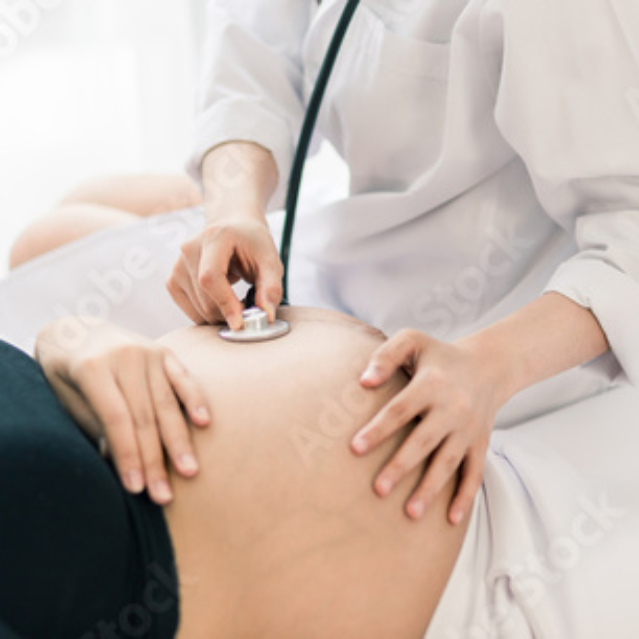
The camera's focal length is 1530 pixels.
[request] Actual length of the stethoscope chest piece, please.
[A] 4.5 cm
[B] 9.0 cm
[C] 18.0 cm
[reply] A
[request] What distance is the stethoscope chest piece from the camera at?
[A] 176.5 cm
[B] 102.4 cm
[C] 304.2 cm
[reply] B
